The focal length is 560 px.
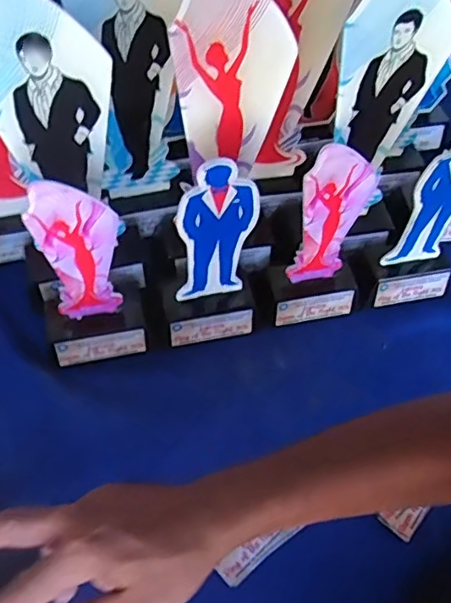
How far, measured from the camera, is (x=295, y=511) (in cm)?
34.5

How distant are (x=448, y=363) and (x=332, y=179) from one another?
9.65 inches

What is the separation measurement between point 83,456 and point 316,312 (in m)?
0.263

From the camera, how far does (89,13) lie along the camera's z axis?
0.449 meters

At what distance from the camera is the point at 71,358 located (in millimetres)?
520

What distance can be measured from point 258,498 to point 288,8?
39.0cm

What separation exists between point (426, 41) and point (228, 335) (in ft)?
0.979

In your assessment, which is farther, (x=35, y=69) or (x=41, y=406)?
(x=41, y=406)

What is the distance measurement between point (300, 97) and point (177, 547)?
0.427 m

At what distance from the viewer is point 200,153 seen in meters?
0.492

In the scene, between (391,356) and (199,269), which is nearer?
(199,269)

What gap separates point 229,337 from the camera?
55.1 cm

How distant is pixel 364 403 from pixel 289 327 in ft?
0.344

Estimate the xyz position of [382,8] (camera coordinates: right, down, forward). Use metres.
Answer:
(0.113, -0.209, 0.415)

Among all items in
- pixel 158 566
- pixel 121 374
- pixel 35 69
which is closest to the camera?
pixel 158 566

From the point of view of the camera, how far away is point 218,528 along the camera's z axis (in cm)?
32.9

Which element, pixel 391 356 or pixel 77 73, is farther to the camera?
pixel 391 356

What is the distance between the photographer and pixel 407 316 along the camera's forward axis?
22.98 inches

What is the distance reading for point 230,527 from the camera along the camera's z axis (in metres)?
0.332

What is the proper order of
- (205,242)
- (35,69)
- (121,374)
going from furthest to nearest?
1. (121,374)
2. (205,242)
3. (35,69)

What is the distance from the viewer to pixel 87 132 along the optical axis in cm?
44.7

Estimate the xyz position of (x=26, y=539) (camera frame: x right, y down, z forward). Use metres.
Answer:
(-0.118, 0.141, 0.327)

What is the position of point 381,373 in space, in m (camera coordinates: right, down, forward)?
(0.157, 0.074, 0.564)
